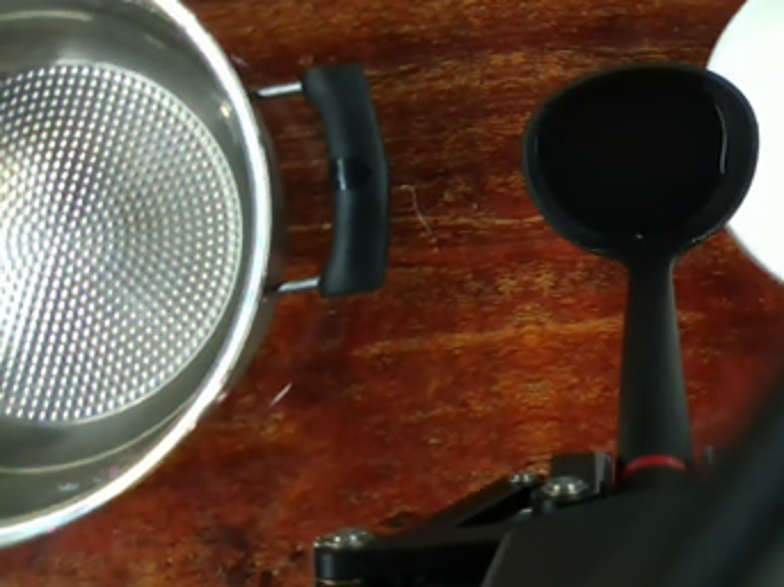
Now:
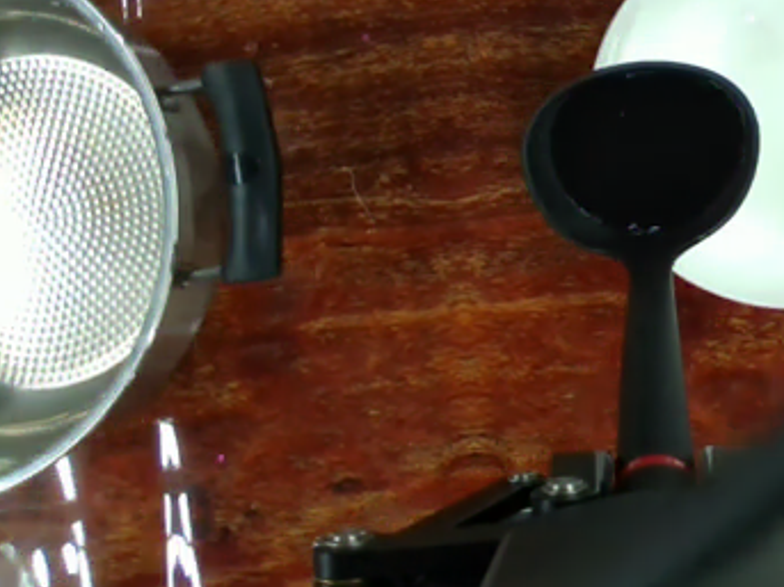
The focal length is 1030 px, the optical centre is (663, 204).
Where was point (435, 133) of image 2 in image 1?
[502, 151]
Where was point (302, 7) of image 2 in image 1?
[362, 22]
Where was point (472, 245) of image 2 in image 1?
[539, 265]
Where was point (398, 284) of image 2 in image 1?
[462, 305]
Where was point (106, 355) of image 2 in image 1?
[139, 383]
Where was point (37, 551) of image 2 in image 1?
out of view
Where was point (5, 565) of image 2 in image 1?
out of view
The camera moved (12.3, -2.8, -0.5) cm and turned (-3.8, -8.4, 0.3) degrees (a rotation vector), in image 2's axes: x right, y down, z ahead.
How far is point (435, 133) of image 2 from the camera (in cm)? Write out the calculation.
In image 1: (502, 151)
Lens distortion: small
Without the rotation = (502, 151) rotated by (3.8, 8.4, -0.3) degrees = (653, 84)
Parallax in x = 653 - 435 = 218 px
Pixels from centre = 653 - 663 = -10 px
Depth = (focal length × move right - pixels from centre × move ahead) / parallax = (1030 × 12.3 - (-10) × (-0.5)) / 218 = (12669 - 5) / 218 = 12664 / 218 = 58.1 cm
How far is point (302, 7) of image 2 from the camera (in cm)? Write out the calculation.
In image 1: (362, 22)
Lens distortion: small
Without the rotation = (362, 22) rotated by (3.8, 8.4, -0.3) degrees = (516, -41)
Parallax in x = 516 - 302 = 214 px
Pixels from centre = 516 - 663 = -147 px
Depth = (focal length × move right - pixels from centre × move ahead) / parallax = (1030 × 12.3 - (-147) × (-0.5)) / 214 = (12669 - 73.5) / 214 = 12595.5 / 214 = 58.9 cm
